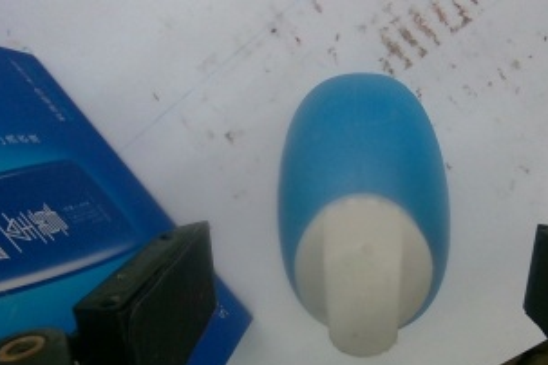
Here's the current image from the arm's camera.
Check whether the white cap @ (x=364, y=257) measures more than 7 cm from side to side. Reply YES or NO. NO
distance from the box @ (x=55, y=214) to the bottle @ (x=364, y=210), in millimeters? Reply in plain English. The distance from the box @ (x=55, y=214) to the bottle @ (x=364, y=210) is 185 mm.
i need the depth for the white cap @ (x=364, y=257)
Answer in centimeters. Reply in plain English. From where the picture was taken, the white cap @ (x=364, y=257) is about 8.3 cm away.
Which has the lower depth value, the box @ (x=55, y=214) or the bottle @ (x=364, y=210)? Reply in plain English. Between the box @ (x=55, y=214) and the bottle @ (x=364, y=210), the one closer to the camera is the bottle.
